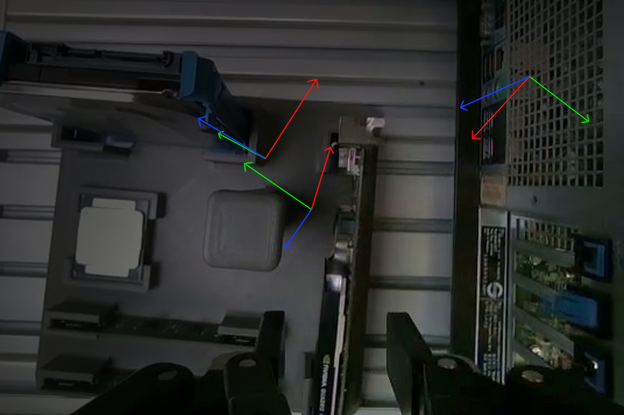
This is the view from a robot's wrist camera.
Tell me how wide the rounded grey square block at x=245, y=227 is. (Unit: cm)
2.9cm
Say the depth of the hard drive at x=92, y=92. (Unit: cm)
16.7cm
